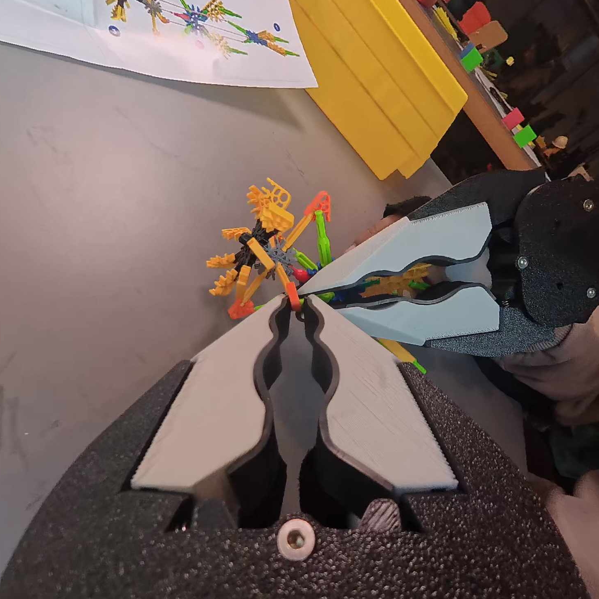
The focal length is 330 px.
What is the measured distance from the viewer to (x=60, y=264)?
0.473ft

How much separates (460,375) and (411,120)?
0.898ft

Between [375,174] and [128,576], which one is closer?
[128,576]

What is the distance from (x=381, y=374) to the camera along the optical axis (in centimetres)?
8.9

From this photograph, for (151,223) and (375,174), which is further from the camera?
(375,174)

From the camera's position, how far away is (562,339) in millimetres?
286

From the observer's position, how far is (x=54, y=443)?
111 mm

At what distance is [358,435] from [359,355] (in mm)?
30

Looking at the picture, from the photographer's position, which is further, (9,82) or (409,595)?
(9,82)

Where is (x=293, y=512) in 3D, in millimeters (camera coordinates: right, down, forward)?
(-3, 101, 147)

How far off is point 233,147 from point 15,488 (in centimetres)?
24.4

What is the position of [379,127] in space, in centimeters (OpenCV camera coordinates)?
(9.0, -19.1, 39.3)

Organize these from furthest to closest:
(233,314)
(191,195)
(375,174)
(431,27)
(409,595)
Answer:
(431,27) → (375,174) → (191,195) → (233,314) → (409,595)

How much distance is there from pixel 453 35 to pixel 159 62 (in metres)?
0.934

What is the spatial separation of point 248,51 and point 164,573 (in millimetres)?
361

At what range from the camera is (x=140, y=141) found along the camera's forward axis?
0.688 ft

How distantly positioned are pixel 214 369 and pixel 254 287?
0.076 metres

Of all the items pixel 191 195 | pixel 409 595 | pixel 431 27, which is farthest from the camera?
pixel 431 27

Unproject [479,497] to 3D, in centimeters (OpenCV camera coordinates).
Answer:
(3.4, 3.8, 5.9)

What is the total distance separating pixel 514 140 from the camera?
0.612 m

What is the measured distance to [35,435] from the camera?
0.358ft

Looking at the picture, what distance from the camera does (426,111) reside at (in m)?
0.362

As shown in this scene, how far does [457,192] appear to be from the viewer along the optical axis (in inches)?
6.40
